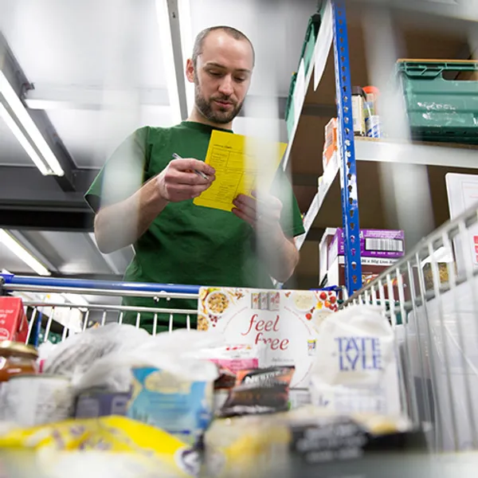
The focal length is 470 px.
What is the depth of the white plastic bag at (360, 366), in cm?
53.2
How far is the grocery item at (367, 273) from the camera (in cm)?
164.6
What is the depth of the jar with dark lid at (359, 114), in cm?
156.2
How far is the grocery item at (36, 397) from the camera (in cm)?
51.2
